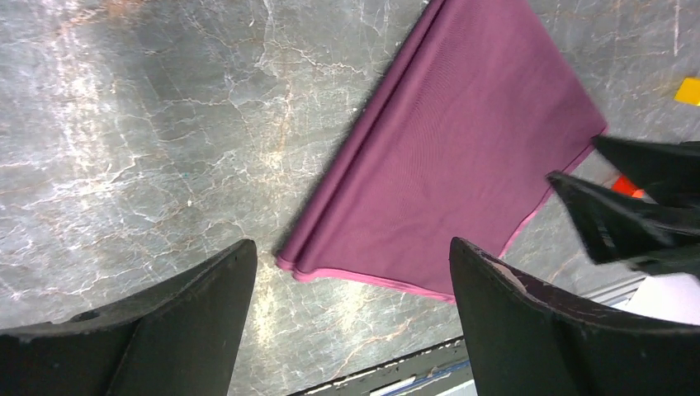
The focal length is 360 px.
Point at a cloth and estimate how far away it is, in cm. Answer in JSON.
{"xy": [480, 120], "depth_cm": 28.4}
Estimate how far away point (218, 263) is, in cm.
11.0
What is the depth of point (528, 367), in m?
0.081
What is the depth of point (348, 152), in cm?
23.9
